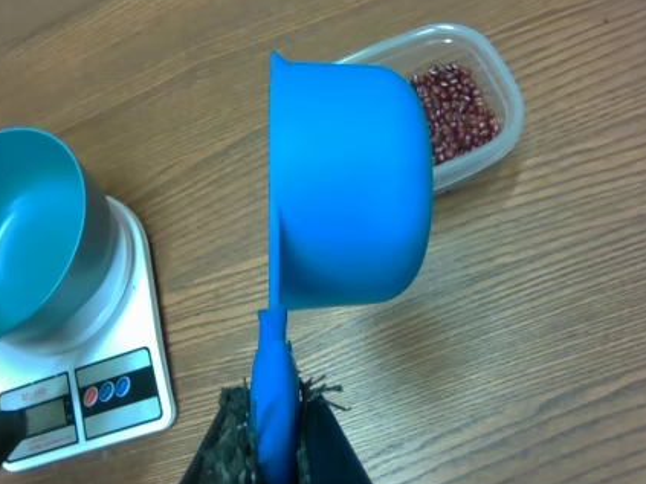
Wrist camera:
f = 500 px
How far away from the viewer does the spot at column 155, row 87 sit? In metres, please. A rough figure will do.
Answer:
About 0.49 m.
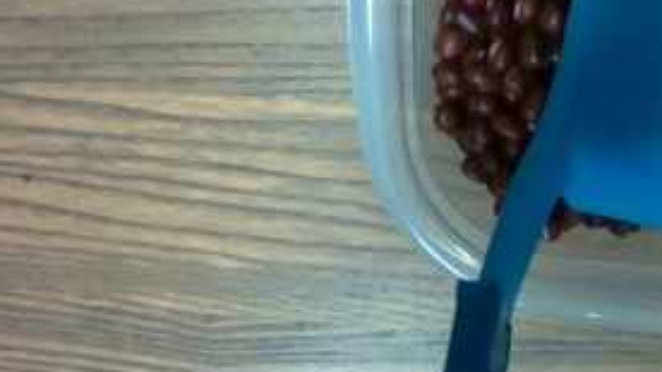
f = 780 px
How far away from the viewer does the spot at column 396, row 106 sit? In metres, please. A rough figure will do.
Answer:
About 0.14 m.
